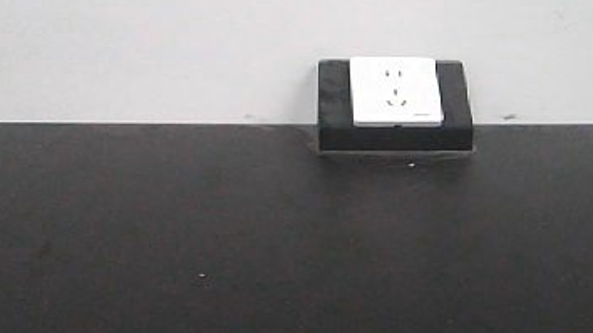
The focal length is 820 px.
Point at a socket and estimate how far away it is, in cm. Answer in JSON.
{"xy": [394, 89], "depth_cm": 78.2}
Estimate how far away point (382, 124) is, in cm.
75.8
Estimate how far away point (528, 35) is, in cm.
82.3
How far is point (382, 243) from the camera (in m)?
0.582
